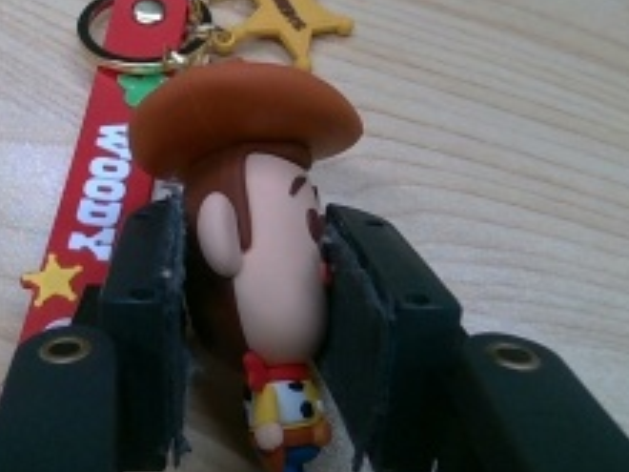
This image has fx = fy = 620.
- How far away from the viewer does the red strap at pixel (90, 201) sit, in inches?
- 4.5 inches.
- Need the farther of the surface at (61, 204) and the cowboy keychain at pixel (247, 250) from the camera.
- The surface at (61, 204).
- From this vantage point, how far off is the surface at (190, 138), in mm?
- 86 millimetres.
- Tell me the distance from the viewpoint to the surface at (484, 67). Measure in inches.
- 6.1 inches.
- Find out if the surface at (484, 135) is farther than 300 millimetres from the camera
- No.
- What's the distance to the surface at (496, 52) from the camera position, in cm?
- 15.9 centimetres.
